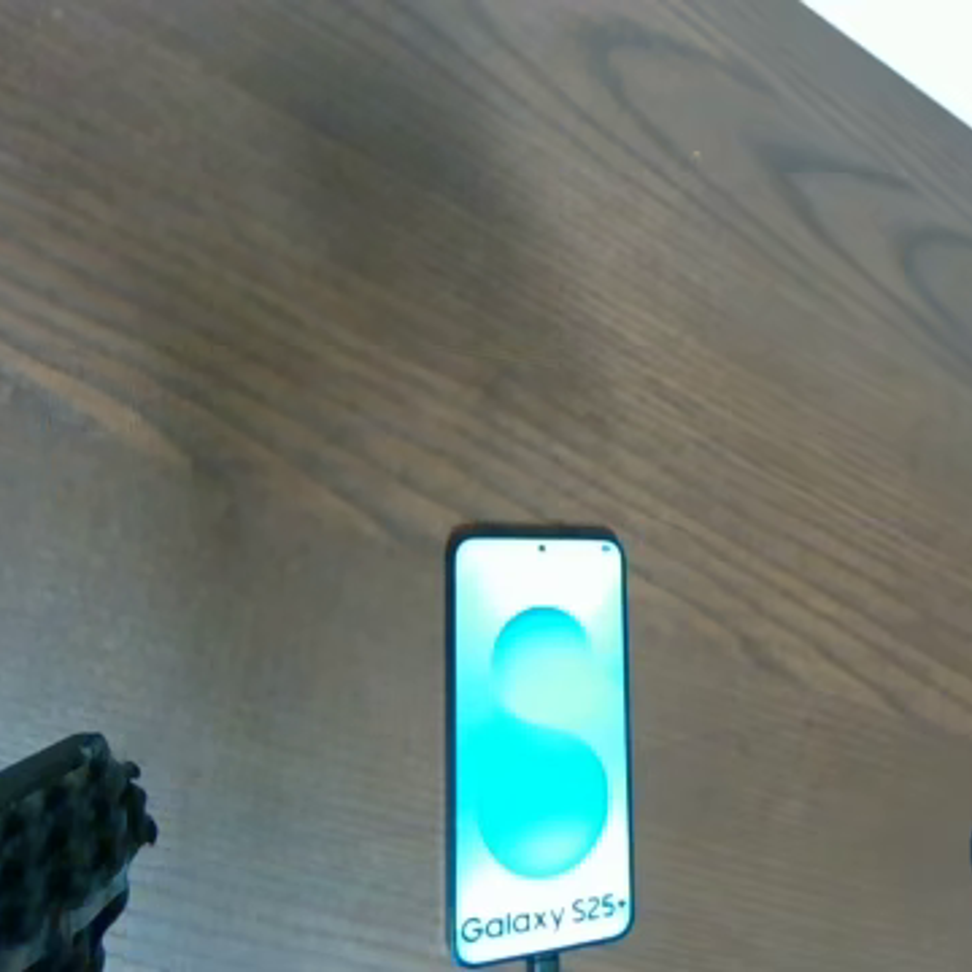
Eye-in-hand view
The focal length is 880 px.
[INFO] the phone at (x=538, y=665) distance (gripper tips): 248mm.
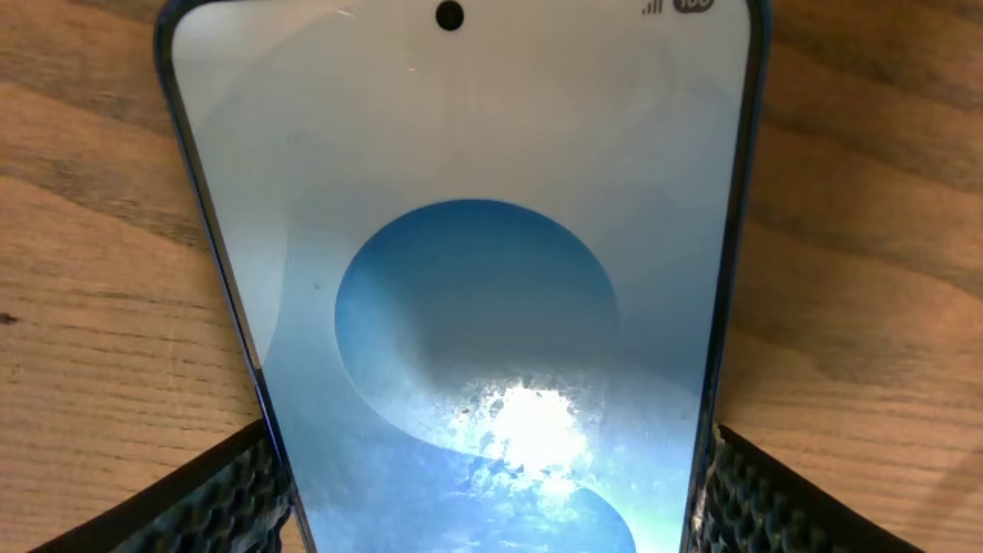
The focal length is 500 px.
[INFO] the phone at (x=469, y=158) distance (gripper tips): 57mm.
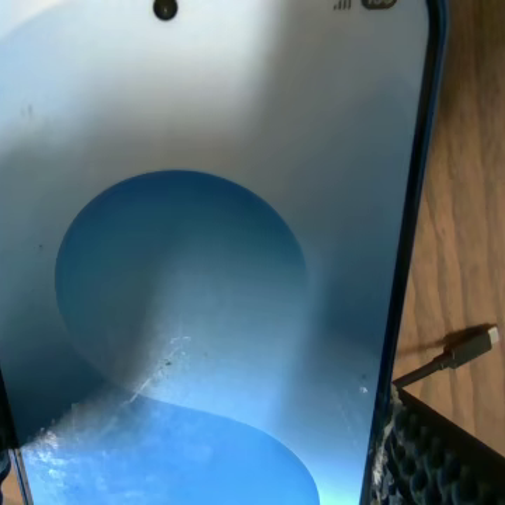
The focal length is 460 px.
[INFO] the phone at (x=180, y=138) distance (gripper tips): 58mm.
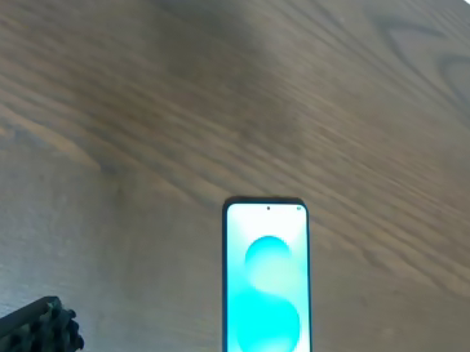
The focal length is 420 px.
[INFO] the phone at (x=266, y=235) distance (gripper tips): 249mm.
